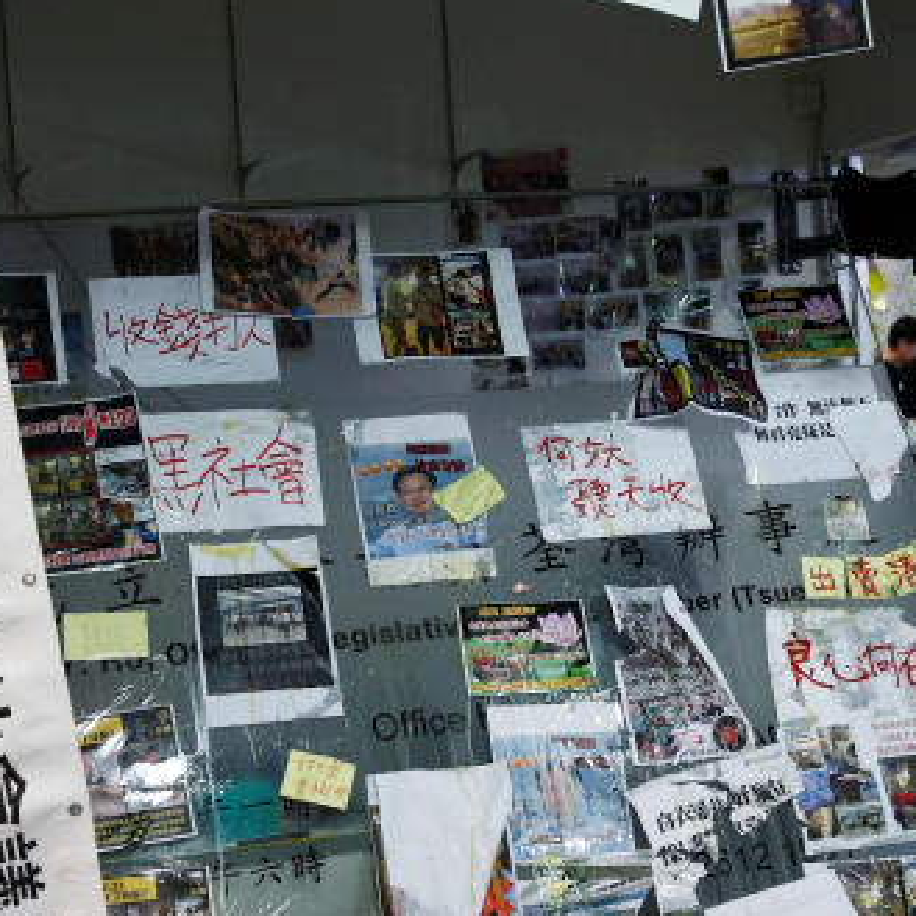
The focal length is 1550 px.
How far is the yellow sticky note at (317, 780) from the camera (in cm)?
274.8
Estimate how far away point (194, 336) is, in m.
2.885
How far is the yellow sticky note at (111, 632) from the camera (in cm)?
274.2
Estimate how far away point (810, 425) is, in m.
3.232
